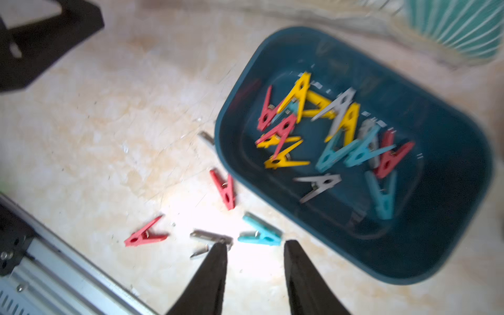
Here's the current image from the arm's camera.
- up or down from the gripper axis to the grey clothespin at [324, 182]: Down
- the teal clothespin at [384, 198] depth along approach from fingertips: 10.8 cm
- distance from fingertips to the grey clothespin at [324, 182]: 15.7 cm
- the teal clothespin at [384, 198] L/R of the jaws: Right
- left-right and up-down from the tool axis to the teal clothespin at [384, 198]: 15.6 cm right and 5.1 cm down
